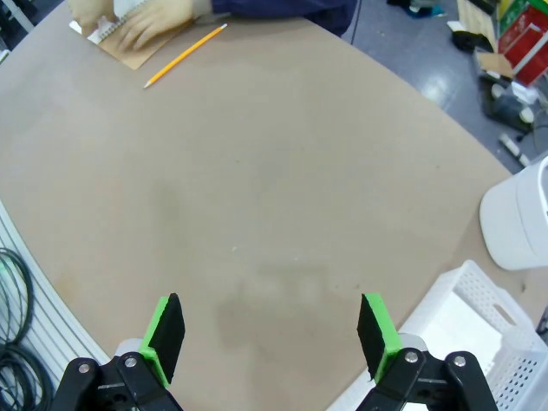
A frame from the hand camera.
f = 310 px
1. how far away is the spot at pixel (361, 219) from the camera in this shot
Use m.
0.393m
2. The table at (257, 171) is how far from the camera? Use m.
0.411m
3. Please report the distance between the lens and the spot at pixel (347, 298). Use m.
0.369m
4. How far off is the spot at pixel (141, 58) from whoever took this picture? Use m.
0.466m
